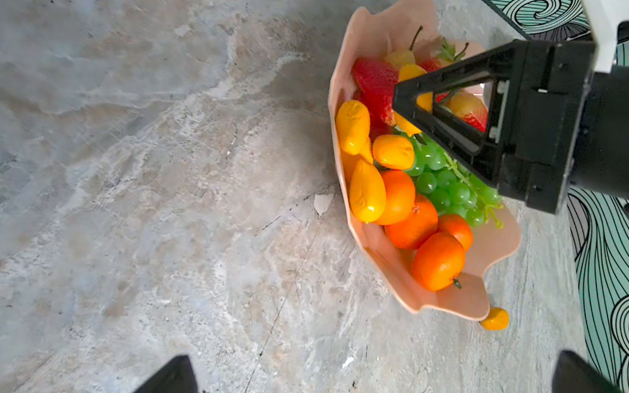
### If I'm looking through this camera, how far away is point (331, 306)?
11.3 inches

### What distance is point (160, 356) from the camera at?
8.7 inches

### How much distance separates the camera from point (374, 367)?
12.1 inches

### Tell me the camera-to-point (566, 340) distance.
21.4 inches

